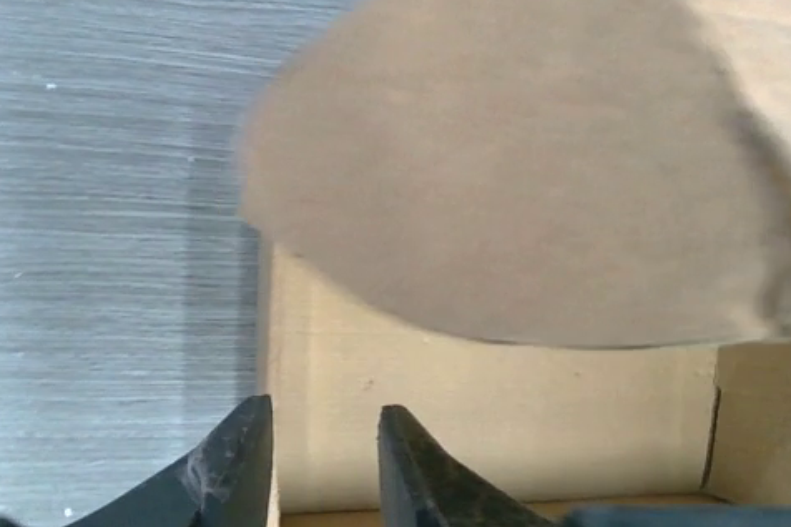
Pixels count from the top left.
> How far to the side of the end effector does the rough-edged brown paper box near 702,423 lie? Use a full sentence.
Taken left-right from the claw, the rough-edged brown paper box near 702,423 is located 20.7 cm to the right.
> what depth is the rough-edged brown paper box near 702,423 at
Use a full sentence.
The picture puts the rough-edged brown paper box near 702,423 at a depth of 35.3 cm.
